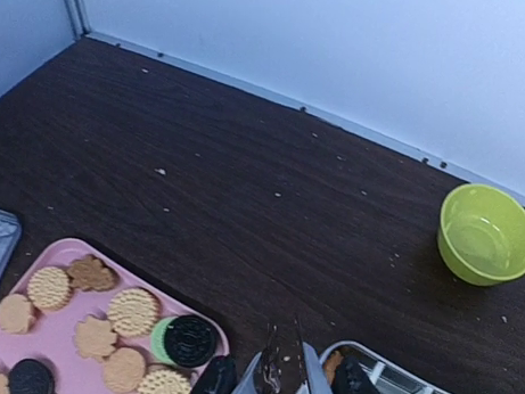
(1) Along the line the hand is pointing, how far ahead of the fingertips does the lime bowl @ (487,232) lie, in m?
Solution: ~0.257 meters
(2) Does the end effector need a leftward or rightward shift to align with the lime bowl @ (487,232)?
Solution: Right
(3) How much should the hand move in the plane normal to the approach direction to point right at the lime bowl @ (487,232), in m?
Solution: 0.230 meters to the right / 0.133 meters down
